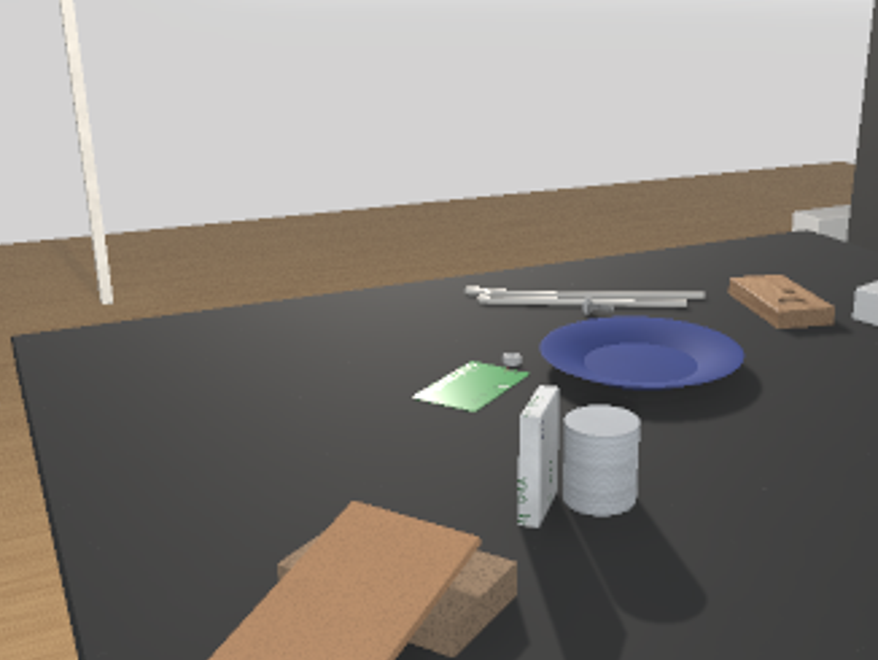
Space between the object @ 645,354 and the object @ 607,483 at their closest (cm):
12.2 cm
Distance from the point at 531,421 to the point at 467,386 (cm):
22.7 cm
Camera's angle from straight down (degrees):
71°
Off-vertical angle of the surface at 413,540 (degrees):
75°
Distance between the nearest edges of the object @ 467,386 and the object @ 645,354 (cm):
1.8 cm
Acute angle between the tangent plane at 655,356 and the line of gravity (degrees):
89°
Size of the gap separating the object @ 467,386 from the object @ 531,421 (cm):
12.7 cm
